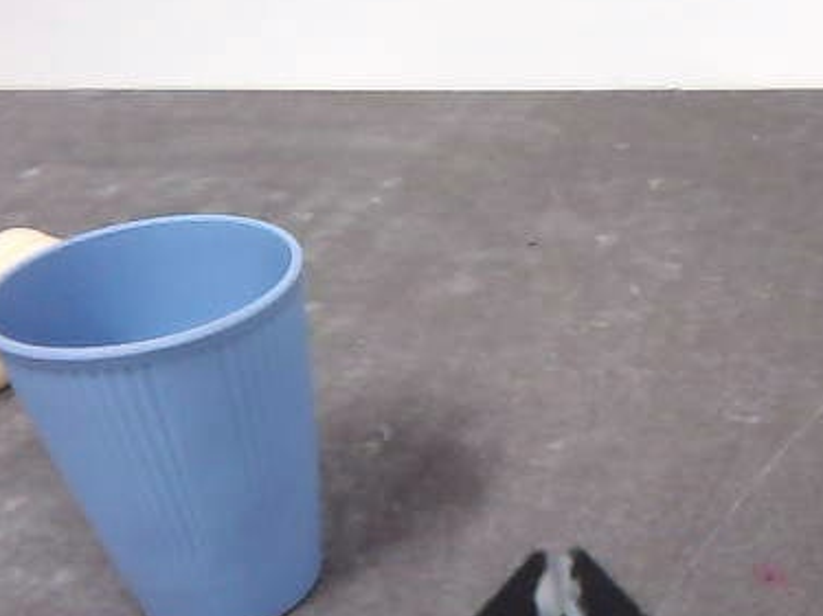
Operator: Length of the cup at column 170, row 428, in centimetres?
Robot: Around 12.4 centimetres, longest side.
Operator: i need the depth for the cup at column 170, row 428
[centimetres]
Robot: It's 24.3 centimetres away.
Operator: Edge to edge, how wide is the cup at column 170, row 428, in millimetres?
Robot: Somewhere near 69 millimetres.
